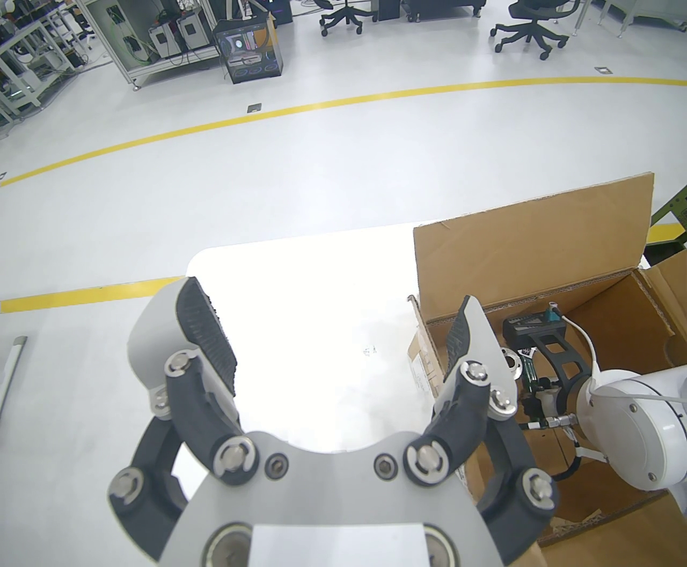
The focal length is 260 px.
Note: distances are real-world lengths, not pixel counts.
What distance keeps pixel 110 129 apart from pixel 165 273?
1877 mm

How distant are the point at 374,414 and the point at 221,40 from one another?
2.90 meters

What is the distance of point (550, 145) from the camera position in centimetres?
152.1

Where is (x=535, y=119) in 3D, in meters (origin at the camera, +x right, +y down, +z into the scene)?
(1.384, -1.148, 1.651)

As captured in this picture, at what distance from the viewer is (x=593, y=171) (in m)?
1.40

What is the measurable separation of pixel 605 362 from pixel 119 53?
384.5 cm

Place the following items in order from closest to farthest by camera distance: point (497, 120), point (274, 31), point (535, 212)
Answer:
point (535, 212) → point (497, 120) → point (274, 31)

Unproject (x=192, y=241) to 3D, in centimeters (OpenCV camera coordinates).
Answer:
(-80.5, -25.8, 143.9)

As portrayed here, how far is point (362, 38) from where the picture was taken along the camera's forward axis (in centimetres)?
245.2

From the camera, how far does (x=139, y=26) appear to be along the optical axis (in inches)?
82.35

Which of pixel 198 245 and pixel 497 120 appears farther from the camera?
pixel 497 120

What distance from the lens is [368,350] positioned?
1.533 ft

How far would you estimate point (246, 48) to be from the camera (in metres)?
2.04

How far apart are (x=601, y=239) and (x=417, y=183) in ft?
4.24

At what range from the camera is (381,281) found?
526 mm

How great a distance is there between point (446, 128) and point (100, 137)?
2.85 meters

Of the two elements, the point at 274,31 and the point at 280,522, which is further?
the point at 274,31

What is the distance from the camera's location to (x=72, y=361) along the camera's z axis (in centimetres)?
118.5

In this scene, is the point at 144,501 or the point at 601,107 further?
the point at 601,107

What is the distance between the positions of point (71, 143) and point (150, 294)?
2116mm

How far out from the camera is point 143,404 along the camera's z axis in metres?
1.06

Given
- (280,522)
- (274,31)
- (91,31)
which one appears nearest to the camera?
(280,522)

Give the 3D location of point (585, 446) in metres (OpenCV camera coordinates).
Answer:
(0.278, 0.177, 0.257)
